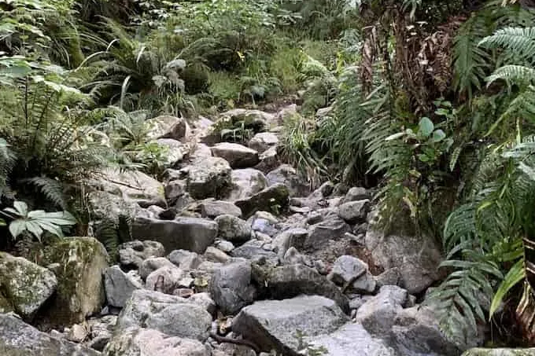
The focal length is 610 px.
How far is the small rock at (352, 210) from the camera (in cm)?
375.4
